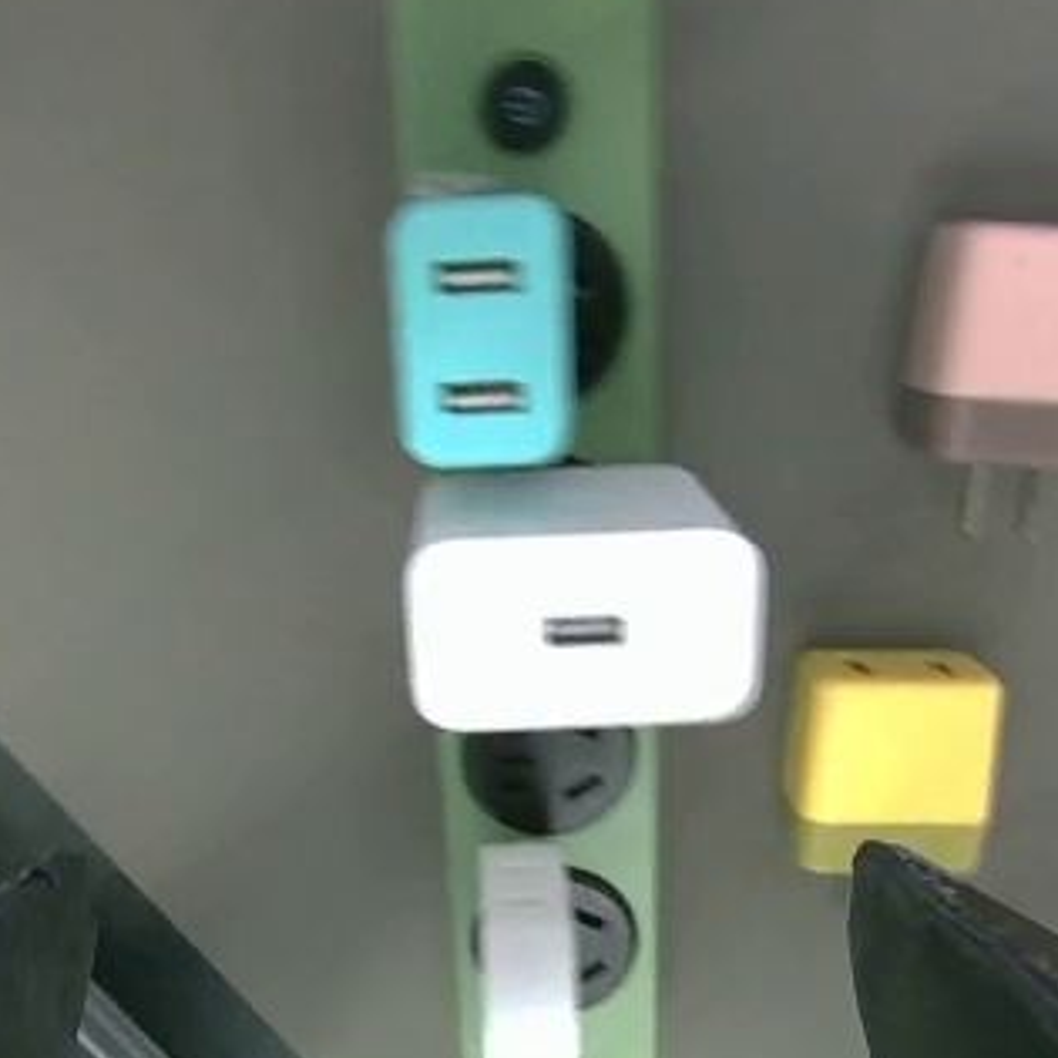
1. If you numbered the blue plug @ (481, 267) and the pink square plug @ (1039, 317) from left to right, which would get number 1: the pink square plug @ (1039, 317) or the blue plug @ (481, 267)?
A. the pink square plug
B. the blue plug
B
2. If the cube @ (891, 723) is handed over to where the blue plug @ (481, 267) sits, which way does it travel in the image, right or left?
A. left
B. right
A
